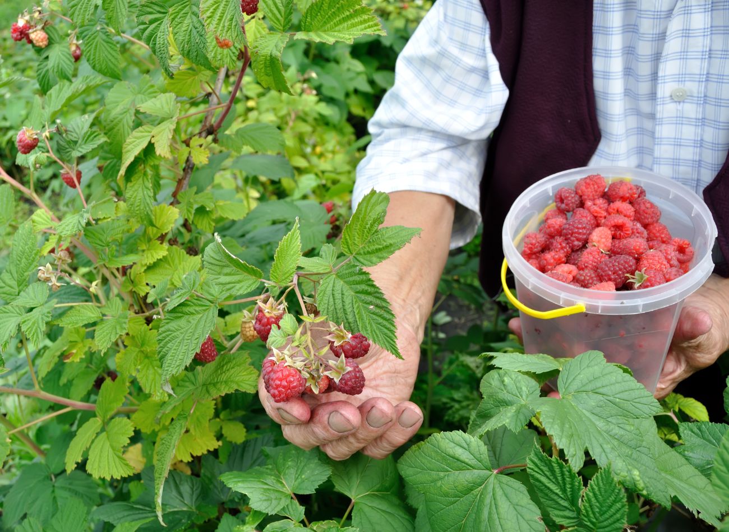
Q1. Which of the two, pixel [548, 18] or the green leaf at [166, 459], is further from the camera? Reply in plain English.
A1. Pixel [548, 18], it's more distant.

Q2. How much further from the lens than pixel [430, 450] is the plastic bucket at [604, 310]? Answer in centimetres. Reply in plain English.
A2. 8.5 centimeters farther.

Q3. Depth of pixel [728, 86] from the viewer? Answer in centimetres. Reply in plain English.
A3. Its depth is about 65.5 centimeters.

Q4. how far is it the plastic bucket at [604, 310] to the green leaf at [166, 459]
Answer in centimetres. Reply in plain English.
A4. They're about 28.5 centimeters apart.

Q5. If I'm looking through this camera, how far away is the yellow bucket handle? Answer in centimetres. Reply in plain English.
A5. Maybe 61.3 centimeters.

